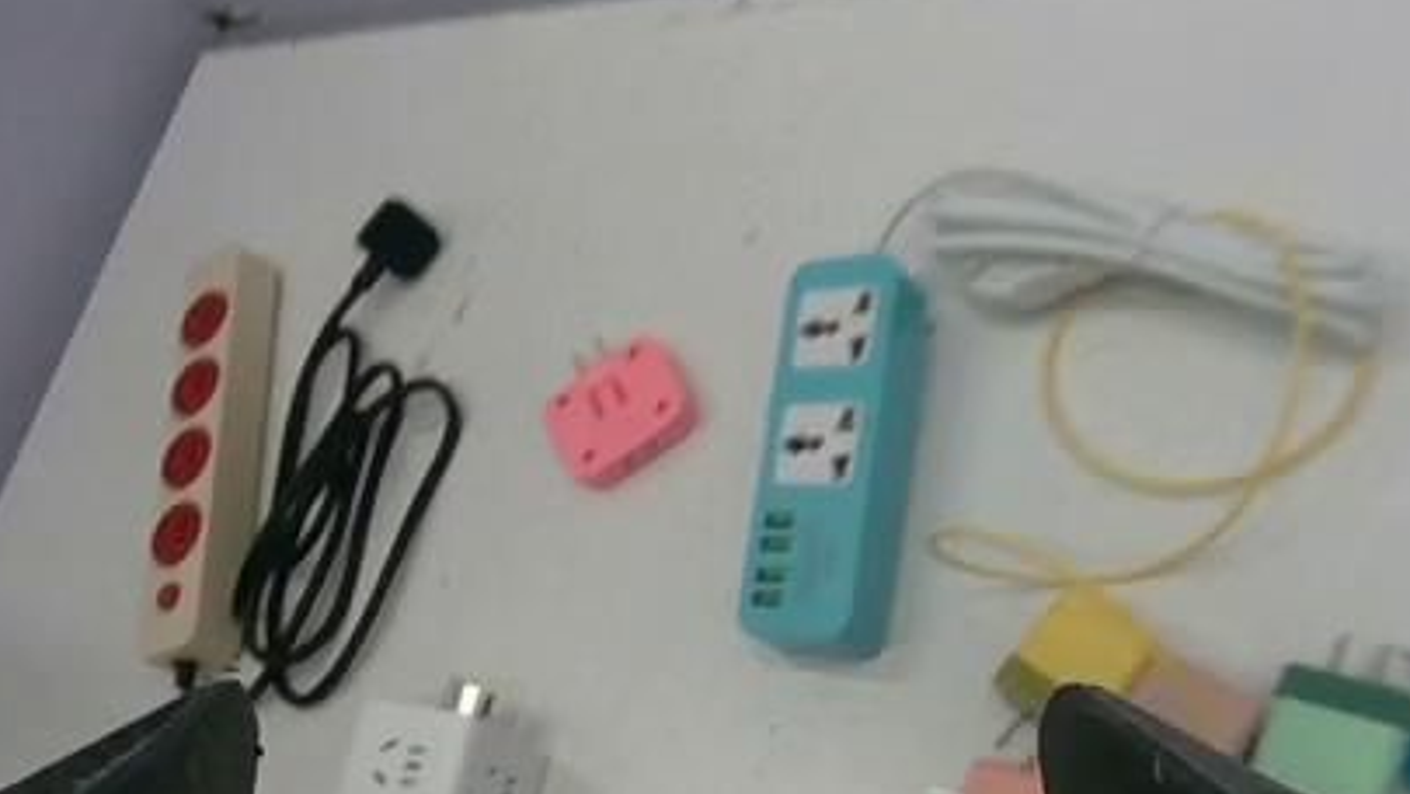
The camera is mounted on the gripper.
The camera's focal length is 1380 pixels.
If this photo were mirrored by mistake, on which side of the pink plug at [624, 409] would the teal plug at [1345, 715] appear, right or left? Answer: left
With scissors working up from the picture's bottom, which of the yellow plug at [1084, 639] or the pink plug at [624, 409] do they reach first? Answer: the yellow plug
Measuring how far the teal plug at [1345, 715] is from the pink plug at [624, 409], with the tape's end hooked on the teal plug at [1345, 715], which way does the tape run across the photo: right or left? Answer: left
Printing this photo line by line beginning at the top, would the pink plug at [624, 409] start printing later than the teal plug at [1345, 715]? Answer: no
